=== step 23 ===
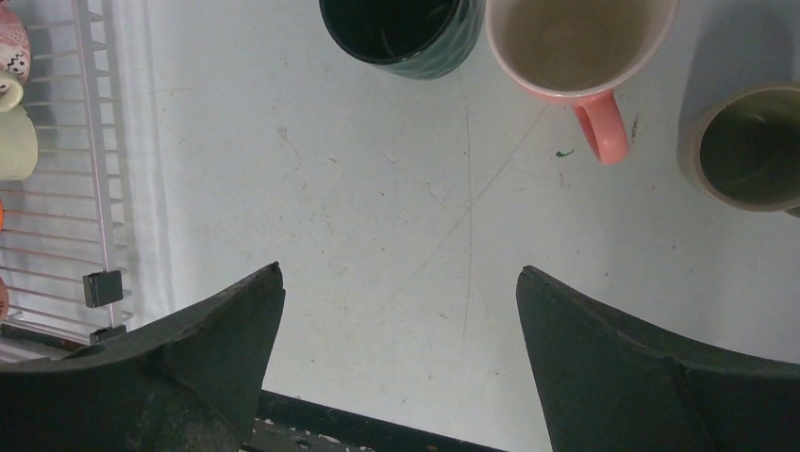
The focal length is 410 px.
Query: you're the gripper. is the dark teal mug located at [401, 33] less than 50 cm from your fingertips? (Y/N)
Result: Y.
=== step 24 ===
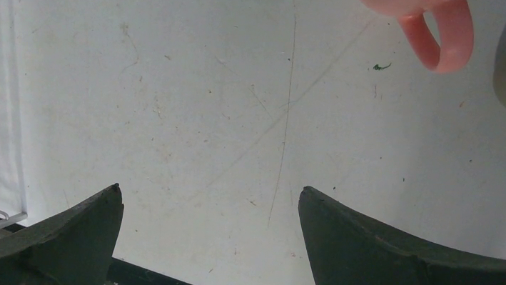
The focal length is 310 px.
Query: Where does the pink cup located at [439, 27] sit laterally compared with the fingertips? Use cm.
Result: 11.5 cm to the right.
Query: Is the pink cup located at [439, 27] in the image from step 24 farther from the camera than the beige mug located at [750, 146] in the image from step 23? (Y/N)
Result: N.
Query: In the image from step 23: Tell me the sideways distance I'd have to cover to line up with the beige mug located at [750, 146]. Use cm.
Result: 21.6 cm to the right.
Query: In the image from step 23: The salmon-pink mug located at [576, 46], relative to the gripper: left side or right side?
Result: Right.
